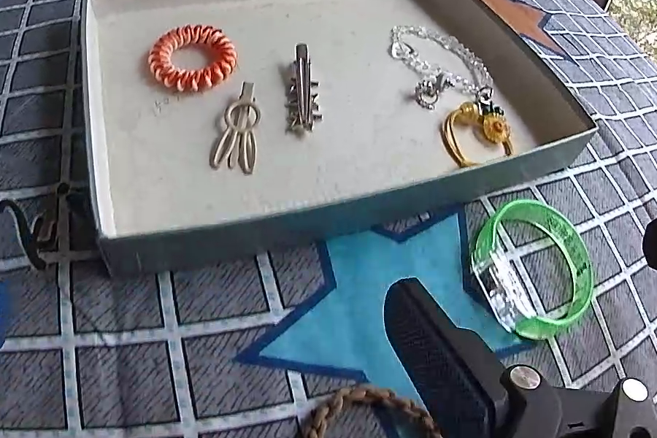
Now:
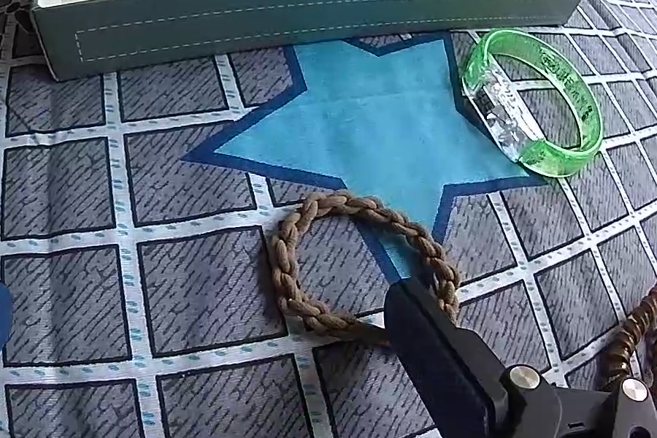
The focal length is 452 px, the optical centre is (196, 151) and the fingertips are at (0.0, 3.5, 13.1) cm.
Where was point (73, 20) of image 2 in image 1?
[134, 245]
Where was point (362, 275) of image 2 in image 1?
out of view
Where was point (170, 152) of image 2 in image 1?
[222, 354]
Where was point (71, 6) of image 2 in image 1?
[133, 236]
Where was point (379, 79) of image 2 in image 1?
[399, 269]
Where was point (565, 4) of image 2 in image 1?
[572, 151]
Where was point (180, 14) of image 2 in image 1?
[227, 233]
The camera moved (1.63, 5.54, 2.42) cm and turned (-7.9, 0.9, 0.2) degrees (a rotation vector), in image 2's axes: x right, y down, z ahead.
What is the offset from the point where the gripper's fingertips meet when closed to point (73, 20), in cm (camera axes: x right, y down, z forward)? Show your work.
Same point in image 1: (134, 245)
Lens distortion: small
Corrected for the turn = (134, 245) rotated by (7.9, -0.9, -0.2) degrees = (128, 182)
Parallax in y = 182 − 20 = 162 px
Pixels from centre = 182 − 151 = 31 px
Depth = (focal length × move down − pixels from centre × move ahead) / parallax = (452 × 5.54 − 31 × 2.42) / 162 = (2504.08 − 75.02) / 162 = 2429.06 / 162 = 15.0 cm
Right of the camera ≈ -4.3 cm
Down from the camera ≈ -4.6 cm
Offset = (right, down, depth) − fingertips = (-4.3, -4.6, 15.0) − (0.0, 3.5, 13.1) = (-4.3, -8.1, 1.9) cm
Would the fingertips close on that exact spot? no
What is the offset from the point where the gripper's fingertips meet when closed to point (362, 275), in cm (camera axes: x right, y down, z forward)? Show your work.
Same point in image 1: out of view, so can't triangulate
Depth by eye ≈ 12.5 cm
Right of the camera ≈ 5.0 cm
Down from the camera ≈ 3.7 cm
Offset = (right, down, depth) − fingertips = (5.0, 3.7, 12.5) − (0.0, 3.5, 13.1) = (5.0, 0.2, -0.6) cm
Would the fingertips close on that exact spot? maybe
